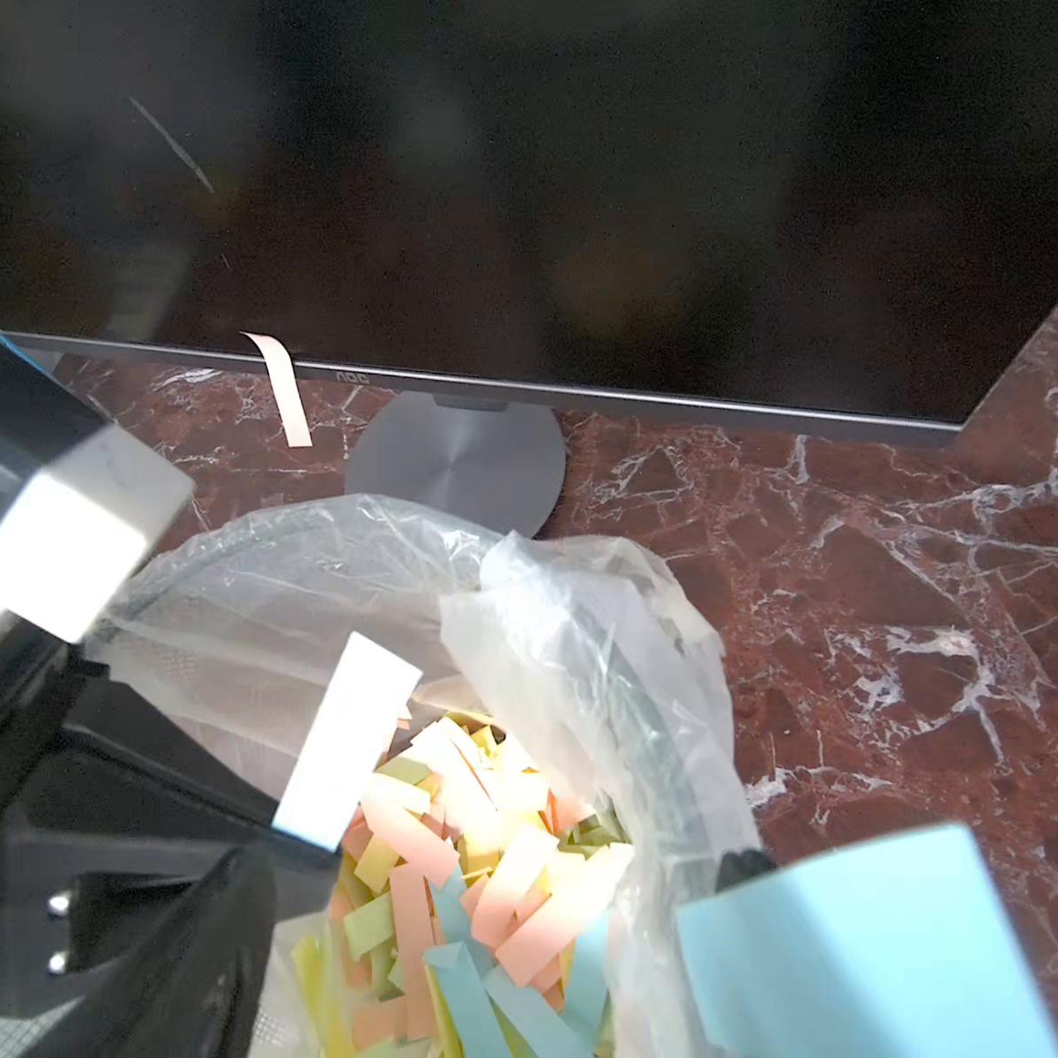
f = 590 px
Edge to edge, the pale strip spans 2.0 cm.
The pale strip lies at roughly 15.9 cm from the camera.
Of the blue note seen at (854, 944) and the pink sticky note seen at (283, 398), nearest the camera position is the blue note.
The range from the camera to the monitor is 21.9 cm.
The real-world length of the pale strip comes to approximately 5.8 cm.
